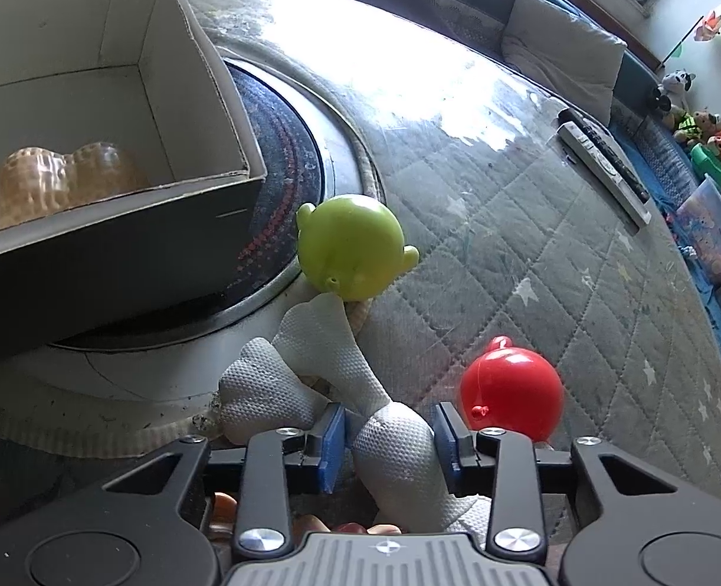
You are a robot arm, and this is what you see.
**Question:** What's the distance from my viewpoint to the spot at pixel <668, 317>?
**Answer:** Around 0.367 m.

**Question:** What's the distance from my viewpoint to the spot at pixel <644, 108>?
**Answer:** Around 1.803 m.

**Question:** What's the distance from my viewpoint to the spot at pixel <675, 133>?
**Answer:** Around 1.718 m.

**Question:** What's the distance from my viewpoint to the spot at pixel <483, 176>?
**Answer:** Around 0.333 m.

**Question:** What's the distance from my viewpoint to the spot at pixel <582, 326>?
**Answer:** Around 0.287 m.

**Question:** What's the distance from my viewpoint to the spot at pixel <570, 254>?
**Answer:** Around 0.332 m.

